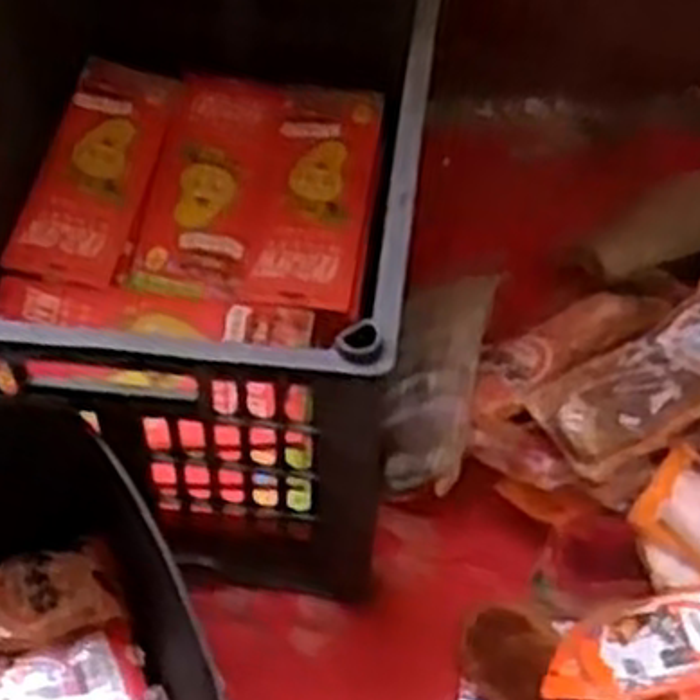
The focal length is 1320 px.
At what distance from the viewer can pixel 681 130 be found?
52.37 inches

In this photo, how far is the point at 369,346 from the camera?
750 millimetres

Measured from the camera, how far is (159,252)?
1.063 meters

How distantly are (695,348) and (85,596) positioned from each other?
18.34 inches

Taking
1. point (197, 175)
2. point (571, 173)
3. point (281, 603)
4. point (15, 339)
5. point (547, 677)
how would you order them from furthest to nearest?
1. point (571, 173)
2. point (197, 175)
3. point (281, 603)
4. point (547, 677)
5. point (15, 339)

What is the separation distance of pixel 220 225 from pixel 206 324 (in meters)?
0.101

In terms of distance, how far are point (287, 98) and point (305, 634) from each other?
0.486 m

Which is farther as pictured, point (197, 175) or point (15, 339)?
point (197, 175)

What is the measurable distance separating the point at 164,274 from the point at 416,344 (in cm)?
21.2

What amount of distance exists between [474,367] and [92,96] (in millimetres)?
416

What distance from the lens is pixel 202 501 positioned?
36.04 inches

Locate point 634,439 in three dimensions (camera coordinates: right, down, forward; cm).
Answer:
(19.8, 6.4, 94.3)

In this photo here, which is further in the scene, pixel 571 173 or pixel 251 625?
pixel 571 173

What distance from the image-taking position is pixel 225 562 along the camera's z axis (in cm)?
96.8

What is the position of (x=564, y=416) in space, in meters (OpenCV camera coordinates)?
(0.154, 0.049, 0.969)

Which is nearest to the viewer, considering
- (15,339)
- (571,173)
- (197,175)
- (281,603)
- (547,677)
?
(15,339)

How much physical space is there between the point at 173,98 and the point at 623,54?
43.4 cm

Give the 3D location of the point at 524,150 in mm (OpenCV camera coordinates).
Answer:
(169, -193, 1342)

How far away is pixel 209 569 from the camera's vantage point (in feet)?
3.190

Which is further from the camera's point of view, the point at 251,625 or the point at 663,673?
the point at 251,625

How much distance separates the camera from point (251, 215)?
1091 mm

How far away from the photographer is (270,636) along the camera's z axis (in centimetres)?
94.3

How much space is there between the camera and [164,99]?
3.845 ft
